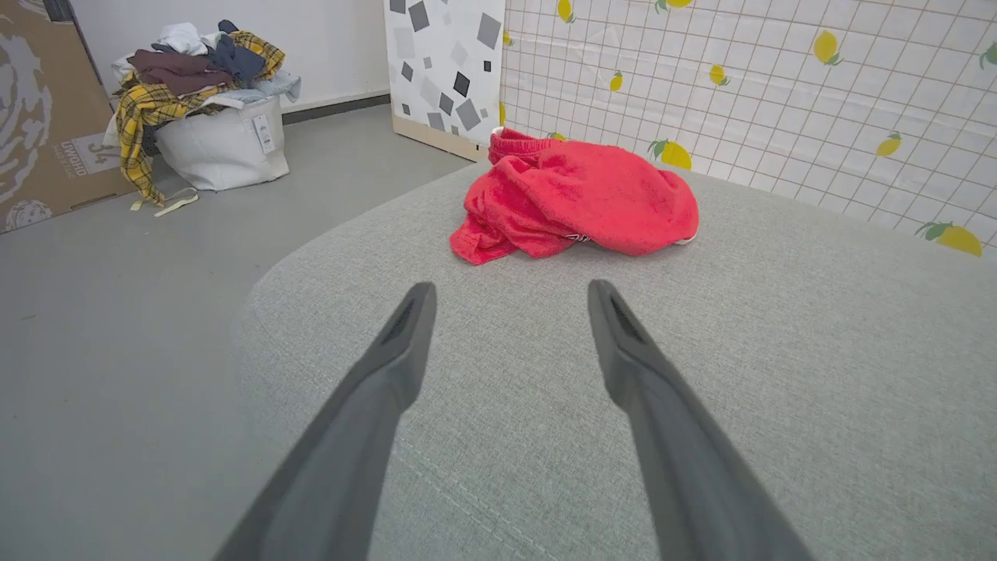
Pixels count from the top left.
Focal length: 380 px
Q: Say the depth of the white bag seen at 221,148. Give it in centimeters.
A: 101.3 cm
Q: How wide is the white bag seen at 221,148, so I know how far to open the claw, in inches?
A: 8.1 in
